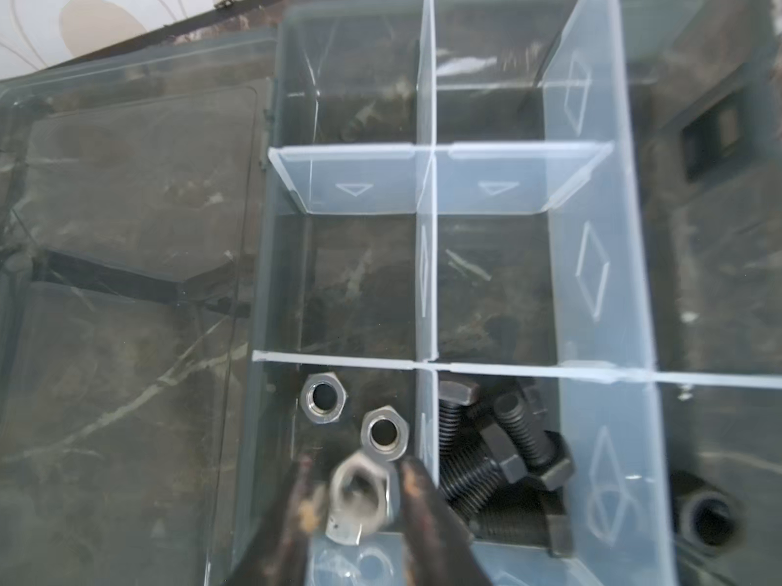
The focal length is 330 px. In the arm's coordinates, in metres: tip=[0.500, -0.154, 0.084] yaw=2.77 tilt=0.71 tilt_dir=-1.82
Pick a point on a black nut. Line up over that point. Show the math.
Black nut: pixel (705, 516)
Going straight down, the gripper lands at: (370, 437)
Error right in the picture ~ 0.131 m
Error up in the picture ~ -0.025 m
Picture right, in the arm's axes = (cos(yaw), sin(yaw)) = (cos(2.77), sin(2.77)) = (-0.932, 0.363)
Picture up, in the arm's axes = (-sin(yaw), cos(yaw)) = (-0.363, -0.932)
Move = error right * picture right + error up * picture up = 0.131 * (-0.932, 0.363) + (-0.025) * (-0.363, -0.932) = (-0.113, 0.071) m
Target = tip + move = (0.500, -0.154) + (-0.113, 0.071) = (0.387, -0.083) m
Distance to move = sqrt((-0.113)**2 + 0.071**2) = 0.133 m
Lined up before moving (within 0.02 m)? 0.133 >= 0.02, so no
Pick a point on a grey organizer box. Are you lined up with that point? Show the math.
Grey organizer box: pixel (602, 284)
Going straight down, the gripper lands at: (370, 437)
Error right in the picture ~ 0.087 m
Error up in the picture ~ 0.057 m
Picture right, in the arm's axes = (cos(yaw), sin(yaw)) = (cos(2.77), sin(2.77)) = (-0.932, 0.363)
Picture up, in the arm's axes = (-sin(yaw), cos(yaw)) = (-0.363, -0.932)
Move = error right * picture right + error up * picture up = 0.087 * (-0.932, 0.363) + 0.057 * (-0.363, -0.932) = (-0.102, -0.022) m
Target = tip + move = (0.500, -0.154) + (-0.102, -0.022) = (0.398, -0.176) m
Distance to move = sqrt((-0.102)**2 + (-0.022)**2) = 0.104 m
Lined up (within 0.02 m)? 0.104 >= 0.02, so no
